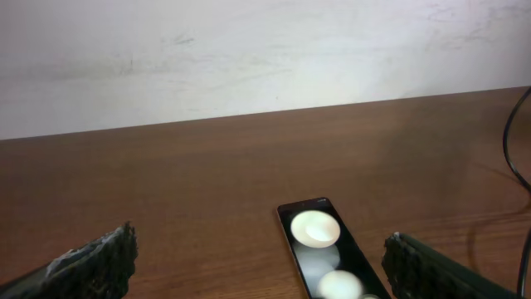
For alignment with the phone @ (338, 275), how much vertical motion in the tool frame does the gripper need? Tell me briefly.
Estimate: 150 mm down.
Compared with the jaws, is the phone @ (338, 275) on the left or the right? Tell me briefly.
Should be right.
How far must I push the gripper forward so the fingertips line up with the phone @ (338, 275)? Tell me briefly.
Around 109 mm to go.
